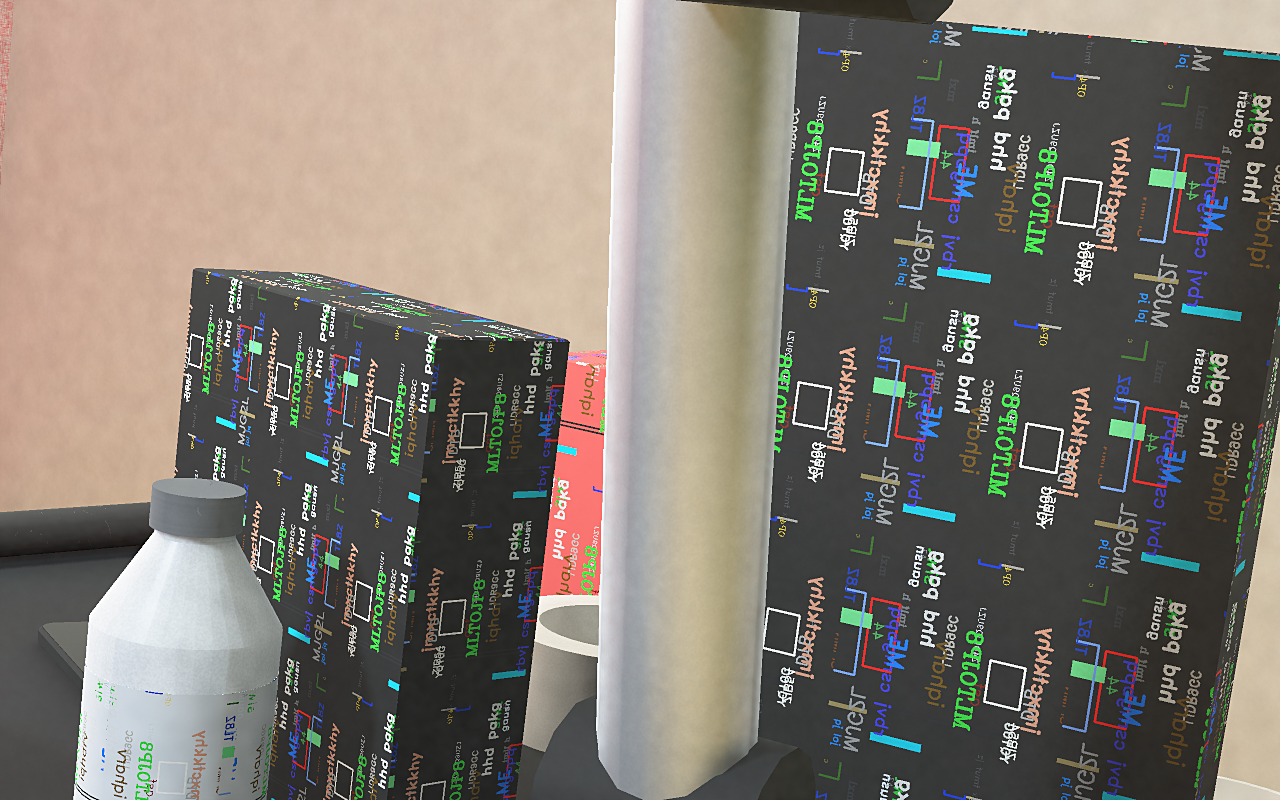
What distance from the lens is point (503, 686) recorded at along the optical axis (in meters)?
0.684

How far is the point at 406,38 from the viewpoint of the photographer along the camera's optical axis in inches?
147.71

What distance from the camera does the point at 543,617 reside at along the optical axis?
929mm

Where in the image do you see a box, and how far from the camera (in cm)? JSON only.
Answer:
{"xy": [381, 521], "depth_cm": 66.1}

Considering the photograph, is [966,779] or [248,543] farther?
[248,543]

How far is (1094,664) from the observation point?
0.655 metres

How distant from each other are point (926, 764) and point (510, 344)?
0.206 meters

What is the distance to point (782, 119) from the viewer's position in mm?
471

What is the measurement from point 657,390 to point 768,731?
259 millimetres

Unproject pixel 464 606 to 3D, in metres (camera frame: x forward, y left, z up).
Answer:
(0.666, 0.060, -0.070)

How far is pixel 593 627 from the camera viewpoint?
0.955 metres

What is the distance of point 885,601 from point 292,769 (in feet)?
0.724

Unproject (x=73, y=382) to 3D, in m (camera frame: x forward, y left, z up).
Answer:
(4.304, 1.245, 0.038)

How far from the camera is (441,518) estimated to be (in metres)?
0.652

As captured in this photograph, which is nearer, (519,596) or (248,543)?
(519,596)

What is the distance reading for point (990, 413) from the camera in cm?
66.4

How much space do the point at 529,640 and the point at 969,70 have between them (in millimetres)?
248

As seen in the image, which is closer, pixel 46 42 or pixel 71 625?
pixel 71 625
